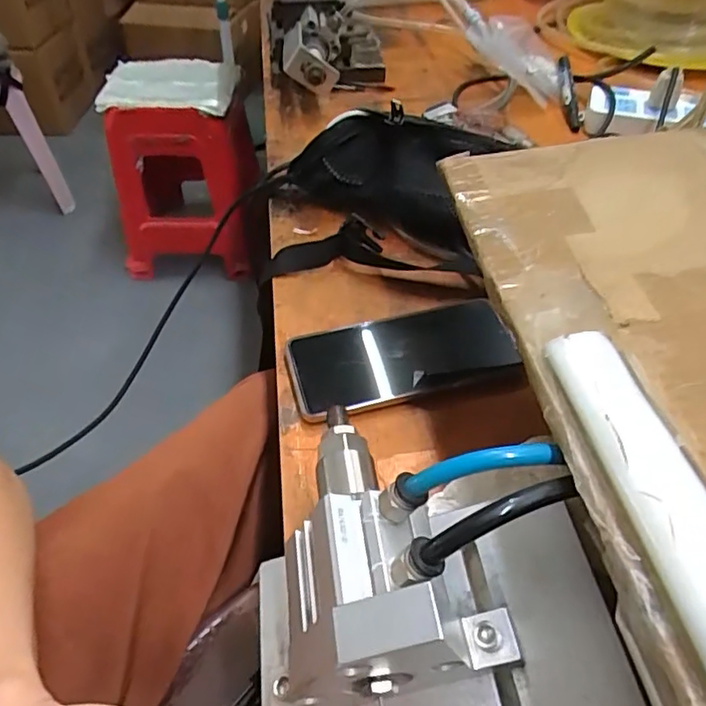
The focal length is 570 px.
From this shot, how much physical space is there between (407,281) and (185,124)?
3.529 feet

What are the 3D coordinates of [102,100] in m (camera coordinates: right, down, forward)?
(-0.608, -0.613, 1.384)

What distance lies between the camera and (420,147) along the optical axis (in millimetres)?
483

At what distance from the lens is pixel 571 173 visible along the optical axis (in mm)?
333

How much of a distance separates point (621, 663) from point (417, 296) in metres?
0.306

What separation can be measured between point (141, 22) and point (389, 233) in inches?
98.47

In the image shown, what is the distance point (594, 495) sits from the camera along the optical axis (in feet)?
0.627

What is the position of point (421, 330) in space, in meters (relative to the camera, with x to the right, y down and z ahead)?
(0.052, -0.017, 0.435)

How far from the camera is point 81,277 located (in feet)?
6.847

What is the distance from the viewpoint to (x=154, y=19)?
2.435 metres

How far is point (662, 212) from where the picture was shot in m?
0.298

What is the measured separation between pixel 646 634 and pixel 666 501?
0.038 metres

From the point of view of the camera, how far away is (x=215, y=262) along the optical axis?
5.434 feet

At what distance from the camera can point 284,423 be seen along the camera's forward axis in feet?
1.265

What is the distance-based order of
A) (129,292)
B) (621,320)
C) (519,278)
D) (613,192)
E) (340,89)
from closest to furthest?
(621,320)
(519,278)
(613,192)
(340,89)
(129,292)

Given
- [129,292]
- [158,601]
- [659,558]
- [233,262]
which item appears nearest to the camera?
[659,558]

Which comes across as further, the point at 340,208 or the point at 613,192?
the point at 340,208

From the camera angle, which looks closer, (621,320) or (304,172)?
(621,320)

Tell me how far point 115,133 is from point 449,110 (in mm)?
1071

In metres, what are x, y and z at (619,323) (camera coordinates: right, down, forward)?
(0.116, -0.013, 0.247)

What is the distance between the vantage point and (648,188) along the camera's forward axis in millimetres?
318

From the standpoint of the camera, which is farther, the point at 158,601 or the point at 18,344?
the point at 18,344

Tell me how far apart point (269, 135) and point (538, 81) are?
329 mm
